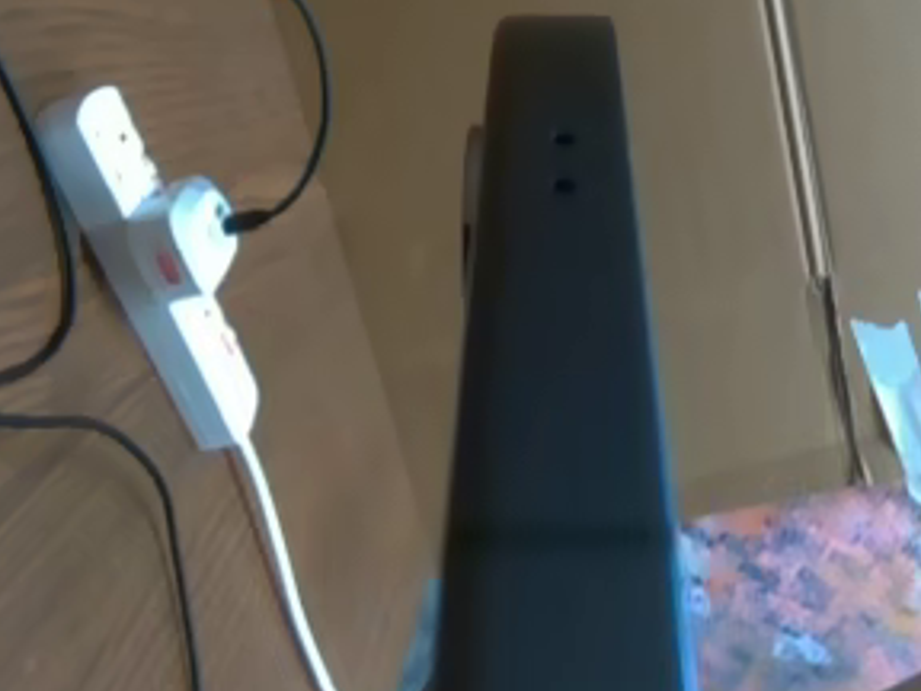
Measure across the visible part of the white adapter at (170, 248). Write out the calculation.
Real size ~ 20.1 cm
Opposite edges: (88, 93), (255, 407)
Size in pixels = sqrt((255 - 88)**2 + (407 - 93)**2) = 356 px
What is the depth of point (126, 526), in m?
0.500
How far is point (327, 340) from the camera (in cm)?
88.4
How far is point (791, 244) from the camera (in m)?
1.007
